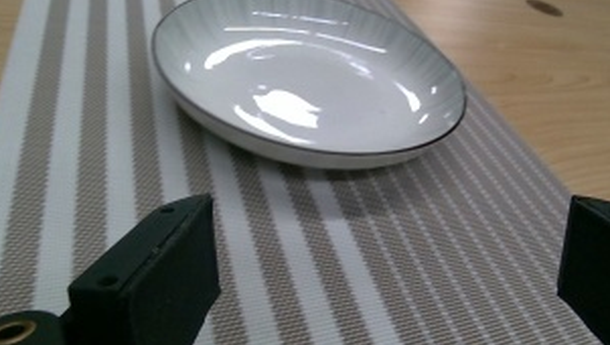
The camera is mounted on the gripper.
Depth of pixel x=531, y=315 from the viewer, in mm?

183 mm

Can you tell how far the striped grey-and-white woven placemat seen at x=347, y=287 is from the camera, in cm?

18.1 cm

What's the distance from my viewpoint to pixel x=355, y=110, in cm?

27.4 cm

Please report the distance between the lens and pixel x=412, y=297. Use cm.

18.2 cm

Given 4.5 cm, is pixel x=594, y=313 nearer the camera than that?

nope

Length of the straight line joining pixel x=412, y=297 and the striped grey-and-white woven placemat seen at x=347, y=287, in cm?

2.8 cm

